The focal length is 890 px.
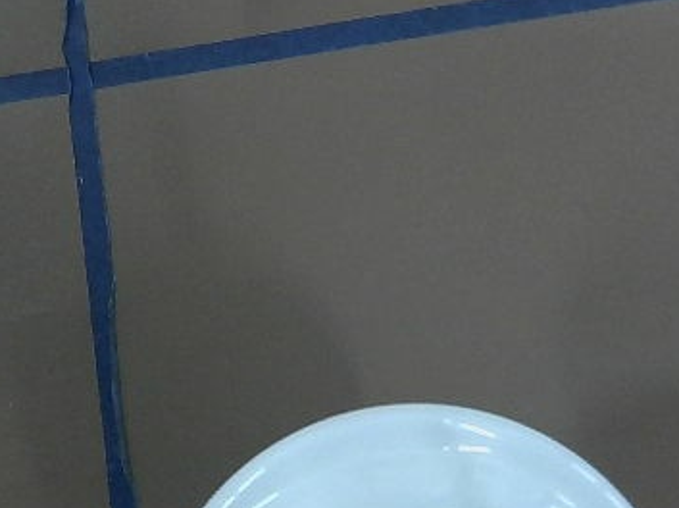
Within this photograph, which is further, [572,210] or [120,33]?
[120,33]

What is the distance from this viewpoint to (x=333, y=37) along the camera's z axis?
314 mm

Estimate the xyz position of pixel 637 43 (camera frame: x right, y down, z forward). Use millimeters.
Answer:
(101, -72, 304)

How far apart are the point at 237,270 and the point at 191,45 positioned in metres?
0.08

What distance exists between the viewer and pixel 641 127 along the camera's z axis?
0.30 m

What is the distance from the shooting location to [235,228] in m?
0.31

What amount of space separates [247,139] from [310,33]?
43 mm

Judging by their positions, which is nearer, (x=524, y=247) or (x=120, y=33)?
(x=524, y=247)

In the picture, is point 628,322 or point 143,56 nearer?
point 628,322

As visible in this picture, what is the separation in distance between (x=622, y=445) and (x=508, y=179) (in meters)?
0.10

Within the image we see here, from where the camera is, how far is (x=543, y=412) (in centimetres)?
29.4

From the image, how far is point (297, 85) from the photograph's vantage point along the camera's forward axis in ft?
1.03

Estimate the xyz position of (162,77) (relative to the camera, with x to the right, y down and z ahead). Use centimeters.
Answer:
(-6.2, -6.2, 31.9)

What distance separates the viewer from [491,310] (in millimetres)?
299

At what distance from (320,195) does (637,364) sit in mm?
121

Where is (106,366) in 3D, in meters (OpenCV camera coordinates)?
(-0.080, 0.039, 0.310)

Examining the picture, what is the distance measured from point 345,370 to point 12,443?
118 mm

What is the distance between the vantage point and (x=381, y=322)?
0.30m

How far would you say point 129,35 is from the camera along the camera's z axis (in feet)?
1.05

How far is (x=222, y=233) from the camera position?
12.24 inches

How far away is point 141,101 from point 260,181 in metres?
0.05
